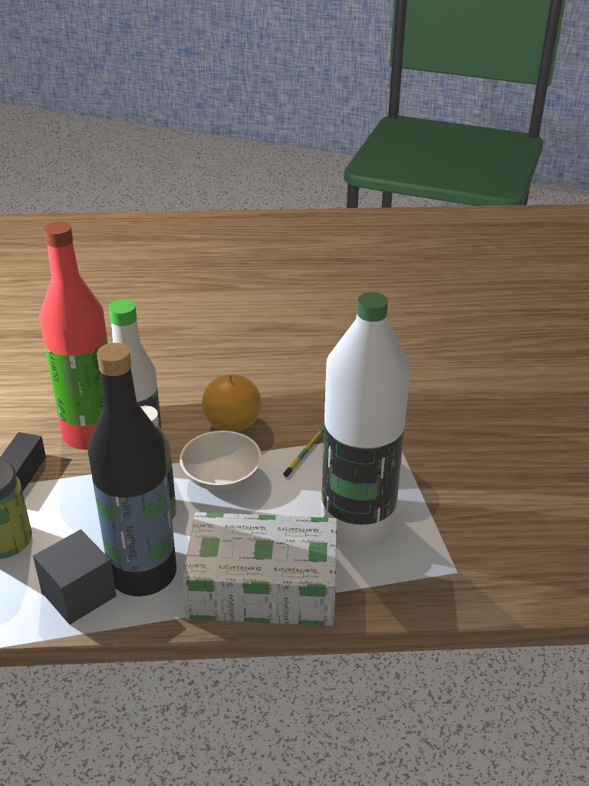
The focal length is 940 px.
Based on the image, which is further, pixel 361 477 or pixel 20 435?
pixel 20 435

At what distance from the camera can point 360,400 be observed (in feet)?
3.130

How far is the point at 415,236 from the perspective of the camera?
5.525ft

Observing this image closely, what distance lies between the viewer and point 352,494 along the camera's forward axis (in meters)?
1.036

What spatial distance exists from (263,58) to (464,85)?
730 millimetres

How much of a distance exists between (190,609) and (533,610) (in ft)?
1.214

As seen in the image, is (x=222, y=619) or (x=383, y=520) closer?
(x=222, y=619)

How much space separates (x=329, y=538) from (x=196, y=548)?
0.469ft

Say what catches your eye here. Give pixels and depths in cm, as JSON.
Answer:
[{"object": "box", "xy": [261, 569], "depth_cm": 98.0}, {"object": "pencil", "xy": [304, 452], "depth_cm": 120.9}]

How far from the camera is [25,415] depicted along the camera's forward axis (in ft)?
4.183

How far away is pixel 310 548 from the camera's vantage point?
1003 mm

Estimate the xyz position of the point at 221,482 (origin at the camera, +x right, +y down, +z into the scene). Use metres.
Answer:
(-0.091, 0.111, 1.168)

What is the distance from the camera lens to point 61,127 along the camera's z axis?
366.3 centimetres

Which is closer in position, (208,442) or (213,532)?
(213,532)

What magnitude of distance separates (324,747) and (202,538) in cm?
72.9

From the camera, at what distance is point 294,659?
171.5cm

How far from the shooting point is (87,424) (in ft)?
3.925

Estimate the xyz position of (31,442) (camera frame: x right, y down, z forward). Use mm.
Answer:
(-329, 62, 1176)
